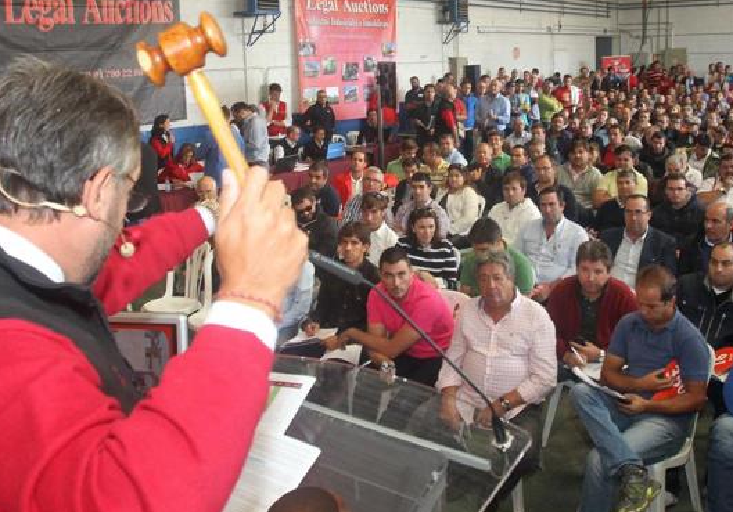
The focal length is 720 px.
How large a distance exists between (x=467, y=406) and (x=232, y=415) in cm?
119

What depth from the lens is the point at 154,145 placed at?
769 cm

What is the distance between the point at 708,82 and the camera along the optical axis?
1781cm

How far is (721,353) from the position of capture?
12.3 feet

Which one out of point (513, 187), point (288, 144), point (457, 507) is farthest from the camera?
point (288, 144)

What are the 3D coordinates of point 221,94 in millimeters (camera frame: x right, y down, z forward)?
(-1873, -2083, 9327)

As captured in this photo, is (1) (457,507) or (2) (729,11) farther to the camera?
(2) (729,11)

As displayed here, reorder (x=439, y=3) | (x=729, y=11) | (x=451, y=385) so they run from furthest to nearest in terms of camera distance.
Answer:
(x=729, y=11) > (x=439, y=3) > (x=451, y=385)

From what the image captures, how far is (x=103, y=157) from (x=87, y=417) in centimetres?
38

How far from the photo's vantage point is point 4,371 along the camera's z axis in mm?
767

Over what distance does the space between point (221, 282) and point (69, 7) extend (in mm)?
7472

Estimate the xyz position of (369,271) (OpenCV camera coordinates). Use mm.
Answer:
(18, 95, 4362)

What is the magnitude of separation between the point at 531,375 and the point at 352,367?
70.9 inches

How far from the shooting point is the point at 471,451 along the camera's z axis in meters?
1.52

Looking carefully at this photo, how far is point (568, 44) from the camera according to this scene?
1831 centimetres

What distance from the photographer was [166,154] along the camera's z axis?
7.79 m

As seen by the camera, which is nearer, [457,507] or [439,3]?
[457,507]

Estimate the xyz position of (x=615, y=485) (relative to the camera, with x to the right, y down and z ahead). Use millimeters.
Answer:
(1014, 931, 2923)

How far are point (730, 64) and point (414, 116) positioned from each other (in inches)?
497

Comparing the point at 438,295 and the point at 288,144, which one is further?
the point at 288,144

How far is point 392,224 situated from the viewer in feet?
21.2

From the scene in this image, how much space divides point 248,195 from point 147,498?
1.18 feet

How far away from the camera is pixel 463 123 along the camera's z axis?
39.4ft
